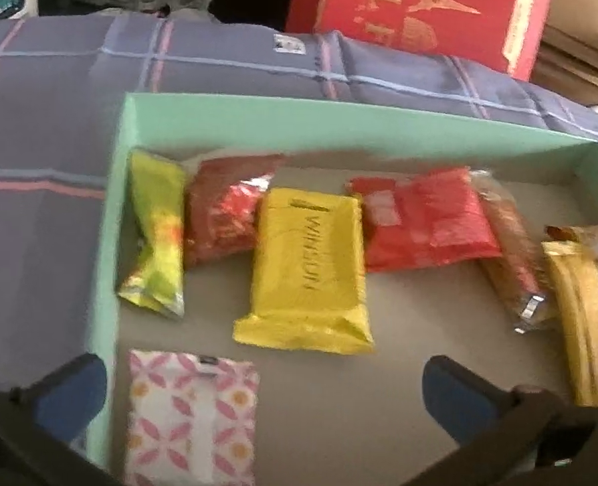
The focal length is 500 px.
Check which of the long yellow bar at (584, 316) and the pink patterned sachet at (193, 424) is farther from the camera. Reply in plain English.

The long yellow bar, by depth.

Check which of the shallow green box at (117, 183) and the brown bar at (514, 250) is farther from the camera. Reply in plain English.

The brown bar, by depth.

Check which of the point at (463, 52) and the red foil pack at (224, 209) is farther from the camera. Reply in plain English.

The point at (463, 52), by depth.

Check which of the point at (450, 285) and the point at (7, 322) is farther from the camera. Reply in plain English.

The point at (450, 285), by depth.

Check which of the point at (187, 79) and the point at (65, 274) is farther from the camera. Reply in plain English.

The point at (187, 79), by depth.

